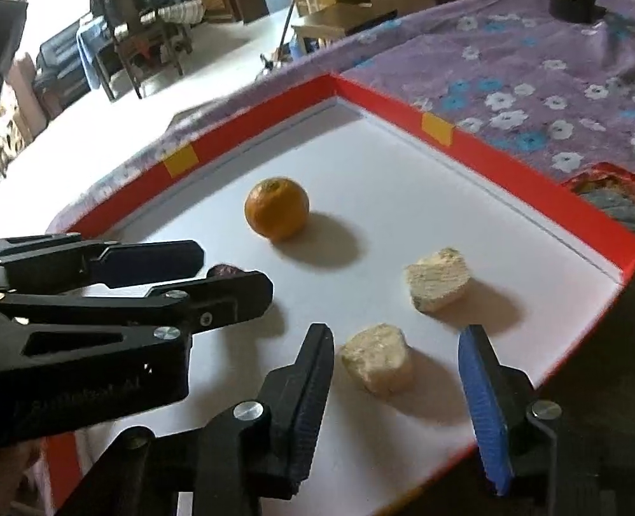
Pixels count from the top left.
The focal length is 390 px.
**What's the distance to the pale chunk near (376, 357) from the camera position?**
I'd estimate 0.135 m.

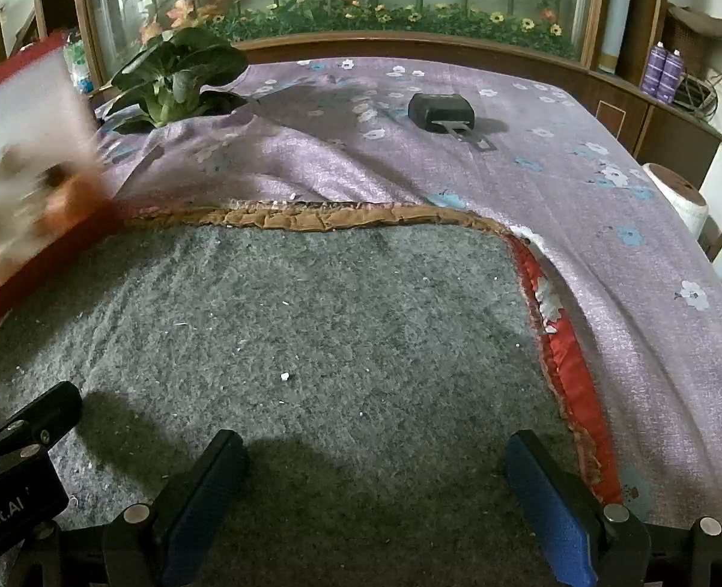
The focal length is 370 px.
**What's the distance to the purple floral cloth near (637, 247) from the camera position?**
I'd estimate 0.189 m.

